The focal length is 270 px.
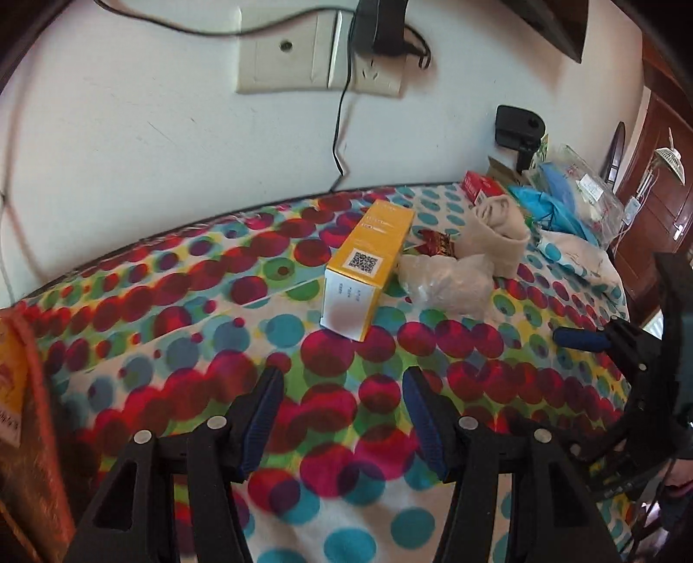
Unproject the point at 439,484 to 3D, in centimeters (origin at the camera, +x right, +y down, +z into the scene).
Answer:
(5.2, 9.9, 11.1)

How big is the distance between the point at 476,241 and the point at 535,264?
11.8 cm

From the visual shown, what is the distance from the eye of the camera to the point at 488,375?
0.16 m

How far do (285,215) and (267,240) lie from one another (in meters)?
0.04

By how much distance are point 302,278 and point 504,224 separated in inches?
6.61

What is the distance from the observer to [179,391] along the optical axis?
12.5 centimetres

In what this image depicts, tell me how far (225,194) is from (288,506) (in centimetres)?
25.2

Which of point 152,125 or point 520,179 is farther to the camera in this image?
point 520,179

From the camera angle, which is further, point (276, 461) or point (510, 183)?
point (510, 183)

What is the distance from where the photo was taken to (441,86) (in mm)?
227

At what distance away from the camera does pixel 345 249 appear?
141 mm

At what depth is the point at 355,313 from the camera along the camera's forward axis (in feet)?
0.47

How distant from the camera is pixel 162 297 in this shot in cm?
16.1

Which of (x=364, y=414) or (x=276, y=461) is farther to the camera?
(x=364, y=414)

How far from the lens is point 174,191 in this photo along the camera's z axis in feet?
0.63

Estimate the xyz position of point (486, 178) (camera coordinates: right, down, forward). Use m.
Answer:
(0.216, -0.182, 0.331)

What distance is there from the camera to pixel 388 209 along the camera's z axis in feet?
0.57

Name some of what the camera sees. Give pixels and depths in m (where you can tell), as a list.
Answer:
- orange-yellow package (21, 390)
- yellow box (368, 269): 0.134 m
